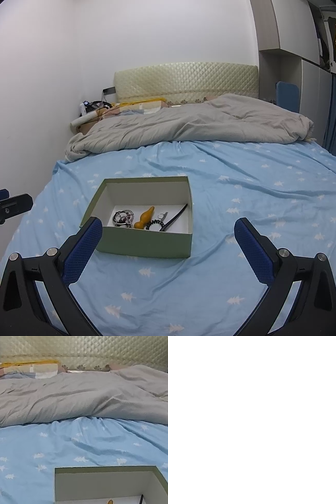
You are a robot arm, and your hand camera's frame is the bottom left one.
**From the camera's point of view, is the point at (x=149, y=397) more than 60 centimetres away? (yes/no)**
Yes

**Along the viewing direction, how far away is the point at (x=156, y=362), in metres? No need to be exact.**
Its depth is about 1.94 metres.

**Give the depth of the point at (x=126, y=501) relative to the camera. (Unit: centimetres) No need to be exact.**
It's about 45 centimetres away.

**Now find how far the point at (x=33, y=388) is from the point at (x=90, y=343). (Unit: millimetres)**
It's about 944 millimetres.

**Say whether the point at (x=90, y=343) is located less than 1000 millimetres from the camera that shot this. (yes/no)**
No

